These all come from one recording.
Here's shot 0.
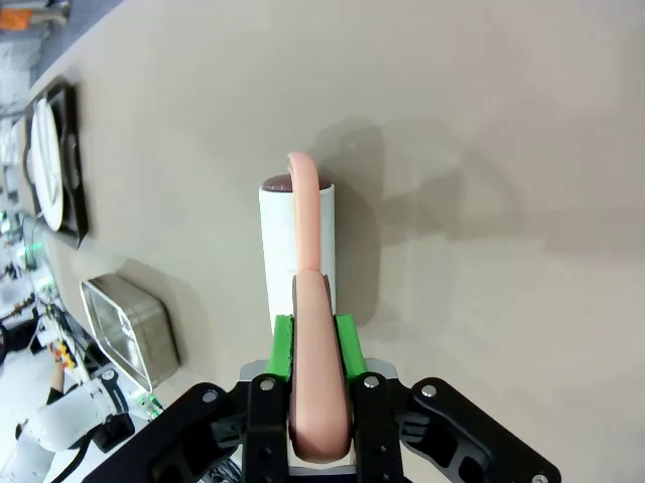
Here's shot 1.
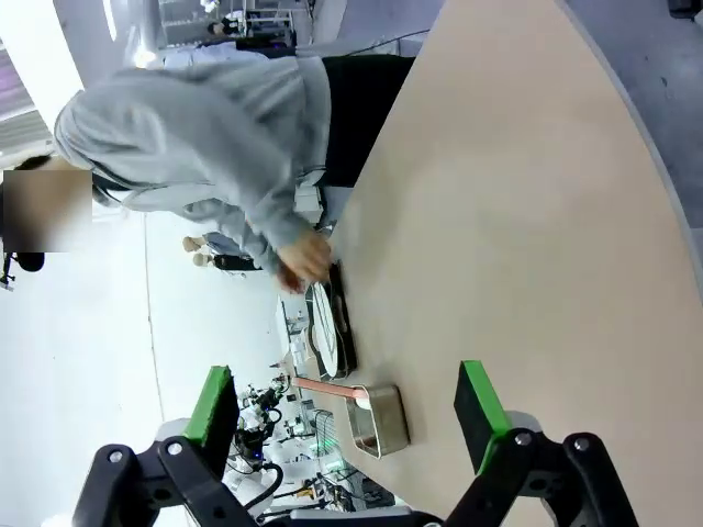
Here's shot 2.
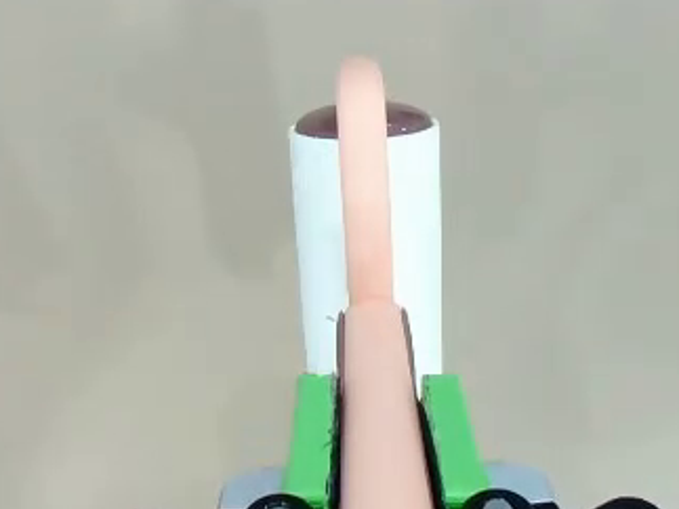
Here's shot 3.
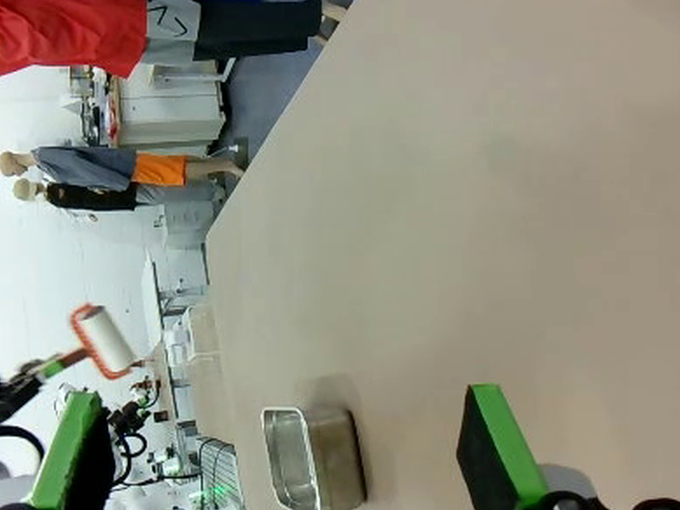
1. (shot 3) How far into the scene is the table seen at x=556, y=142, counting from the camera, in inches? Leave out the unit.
13.5
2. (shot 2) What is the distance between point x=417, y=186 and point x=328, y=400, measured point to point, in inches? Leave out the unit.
2.9
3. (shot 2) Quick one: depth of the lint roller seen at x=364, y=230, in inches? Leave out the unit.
6.8
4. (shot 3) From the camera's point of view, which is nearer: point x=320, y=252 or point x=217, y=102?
point x=320, y=252
